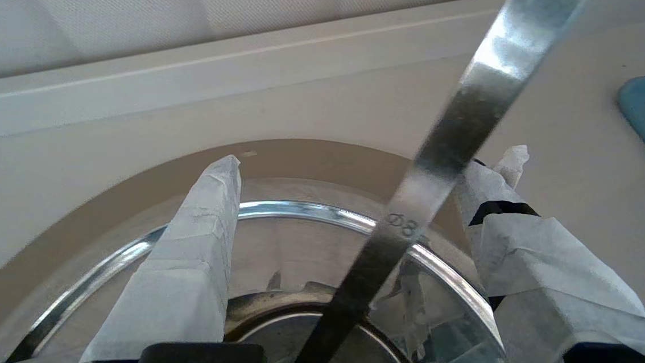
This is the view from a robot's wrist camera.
> Could you estimate how far the spot at (223, 21) is from the camera? Measure in centimeters.
Roughly 21.5 cm
> What depth does the camera see the spot at (257, 45) at? Measure in centimeters.
Roughly 21.1 cm
> Based on this photo, what's the distance between the spot at (123, 191) and the spot at (223, 21)? Measure in centimeters.
Roughly 11.2 cm
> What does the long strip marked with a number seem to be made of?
Shiny metal
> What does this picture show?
A gripper with two fingers wrapped in white material is open above a round, metal-rimmed glass lid on a light surface, with a long metal strip crossing the view.
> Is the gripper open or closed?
Open
